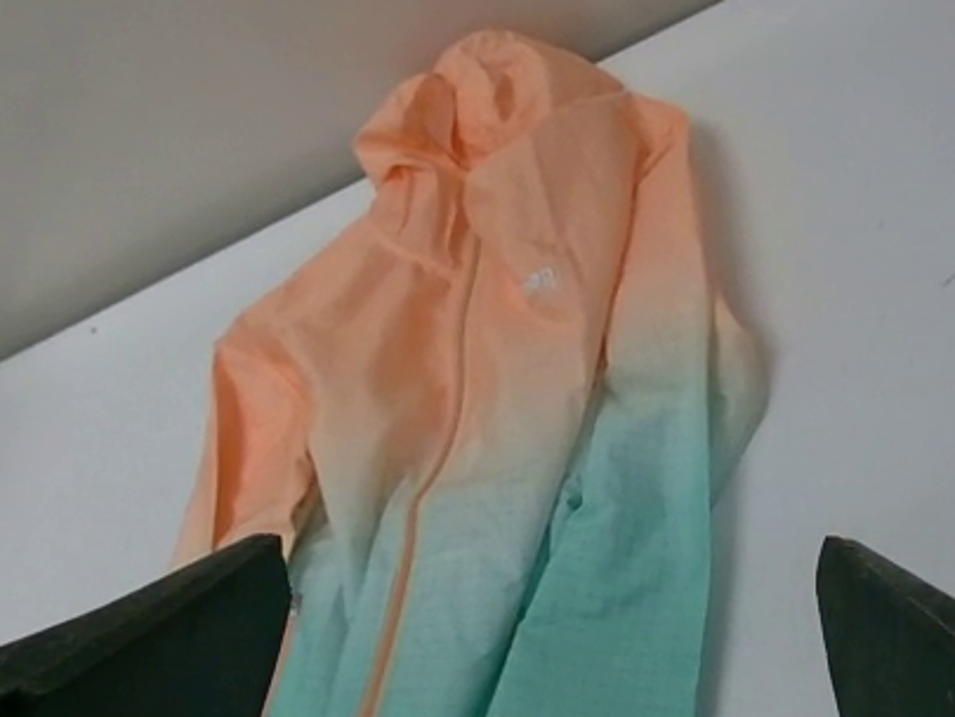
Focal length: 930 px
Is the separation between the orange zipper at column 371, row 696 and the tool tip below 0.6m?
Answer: Yes.
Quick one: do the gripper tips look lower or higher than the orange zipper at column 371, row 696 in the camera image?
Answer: Higher.
